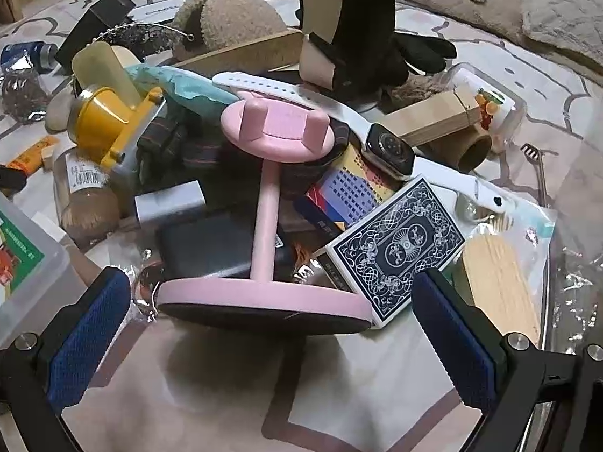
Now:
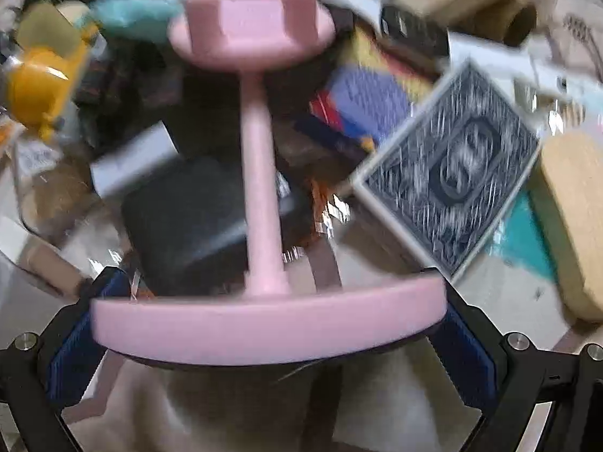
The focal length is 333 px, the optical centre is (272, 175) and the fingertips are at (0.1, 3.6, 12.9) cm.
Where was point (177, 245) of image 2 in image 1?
[197, 266]
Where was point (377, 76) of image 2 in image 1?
[356, 178]
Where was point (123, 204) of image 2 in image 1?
[158, 230]
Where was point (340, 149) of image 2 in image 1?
[321, 226]
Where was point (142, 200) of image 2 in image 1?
[172, 232]
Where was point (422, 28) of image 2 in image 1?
[396, 149]
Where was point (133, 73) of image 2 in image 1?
[184, 136]
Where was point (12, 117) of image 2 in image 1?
[71, 136]
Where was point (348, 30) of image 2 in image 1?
[343, 143]
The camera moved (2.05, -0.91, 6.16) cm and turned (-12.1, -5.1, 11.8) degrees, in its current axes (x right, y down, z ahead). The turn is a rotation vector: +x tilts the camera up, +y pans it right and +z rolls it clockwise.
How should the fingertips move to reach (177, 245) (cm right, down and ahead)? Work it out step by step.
Same point in image 1: (197, 266)
Lens distortion: small
With the camera's turn undone = (197, 266) rotated by (12.1, 5.1, -11.8) degrees = (242, 203)
Shift in x = 242 - 177 = 65 px
Pixels from centre = 242 - 272 = -30 px
Depth = (focal length * move right - pixels from centre * move ahead) / shift = (333 * 2.05 - (-30) * 6.16) / 65 = (682.65 - (-184.8)) / 65 = 867.45 / 65 = 13.3 cm
Right of the camera ≈ -4.0 cm
Down from the camera ≈ 2.9 cm
From the fingertips = (right, down, depth) - fingertips = (-4.0, 2.9, 13.3) - (0.1, 3.6, 12.9) = (-4.1, -0.7, 0.4) cm
Would closing now pinch that exact spot? maybe
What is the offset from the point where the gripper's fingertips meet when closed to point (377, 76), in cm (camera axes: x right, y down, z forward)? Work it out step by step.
Same point in image 1: (356, 178)
Lens distortion: too large to triangulate
Estimated depth ≈ 14.9 cm
Right of the camera ≈ 5.0 cm
Down from the camera ≈ -4.8 cm
From the fingertips = (right, down, depth) - fingertips = (5.0, -4.8, 14.9) - (0.1, 3.6, 12.9) = (4.9, -8.4, 2.0) cm
Would closing now pinch that exact spot? no
